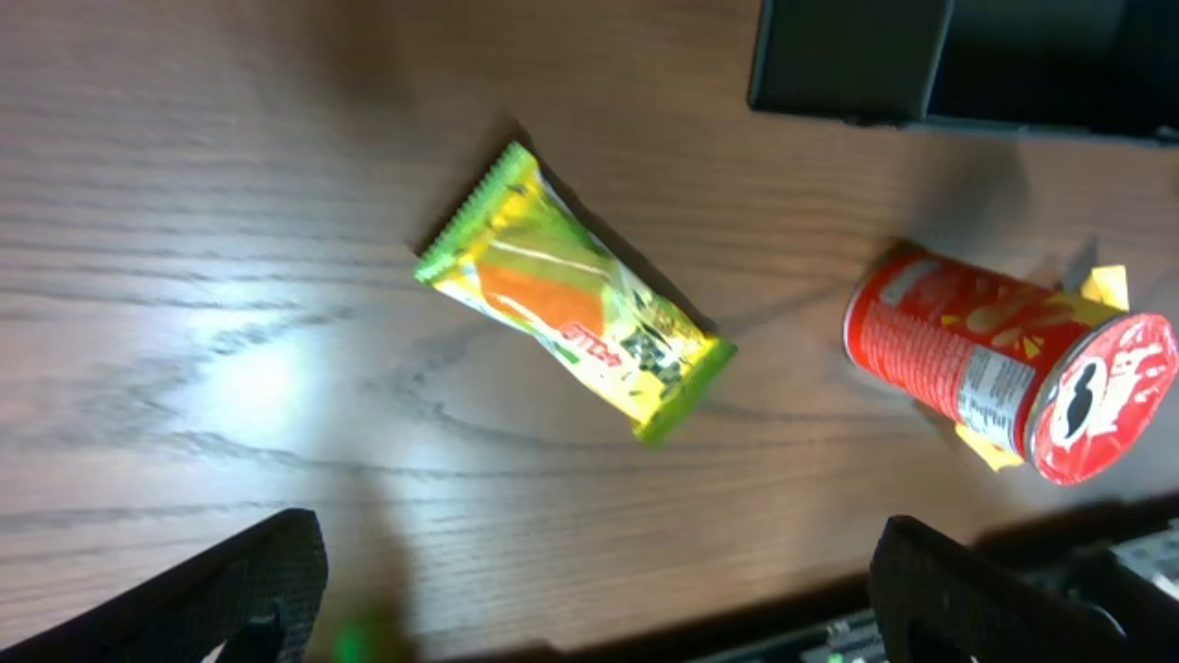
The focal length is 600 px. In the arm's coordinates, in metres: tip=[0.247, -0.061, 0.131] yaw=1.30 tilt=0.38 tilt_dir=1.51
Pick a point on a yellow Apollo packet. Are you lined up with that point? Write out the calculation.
Yellow Apollo packet: pixel (518, 260)
Spot straight below the gripper: (455, 299)
Offset right in the picture ≈ 0.021 m
Offset up in the picture ≈ 0.013 m
Picture right, in the arm's axes = (cos(yaw), sin(yaw)) = (cos(1.30), sin(1.30)) = (0.267, 0.964)
Picture up, in the arm's axes = (-sin(yaw), cos(yaw)) = (-0.964, 0.267)
Move = offset right × picture right + offset up × picture up = 0.021 × (0.267, 0.964) + 0.013 × (-0.964, 0.267) = (-0.007, 0.024) m
Target = tip + move = (0.247, -0.061) + (-0.007, 0.024) = (0.240, -0.037) m
Distance to move = √((-0.007)² + 0.024²) = 0.025 m
Lined up (within 0.02 m)? 0.025 ≥ 0.02, so no
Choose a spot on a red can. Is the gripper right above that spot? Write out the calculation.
Red can: pixel (1041, 367)
Spot straight below the gripper: (455, 299)
Offset right in the picture ≈ 0.191 m
Offset up in the picture ≈ -0.021 m
Picture right, in the arm's axes = (cos(yaw), sin(yaw)) = (cos(1.30), sin(1.30)) = (0.267, 0.964)
Picture up, in the arm's axes = (-sin(yaw), cos(yaw)) = (-0.964, 0.267)
Move = offset right × picture right + offset up × picture up = 0.191 × (0.267, 0.964) + (-0.021) × (-0.964, 0.267) = (0.071, 0.179) m
Target = tip + move = (0.247, -0.061) + (0.071, 0.179) = (0.318, 0.118) m
Distance to move = √(0.071² + 0.179²) = 0.193 m
Lined up (within 0.02 m)? 0.193 ≥ 0.02, so no
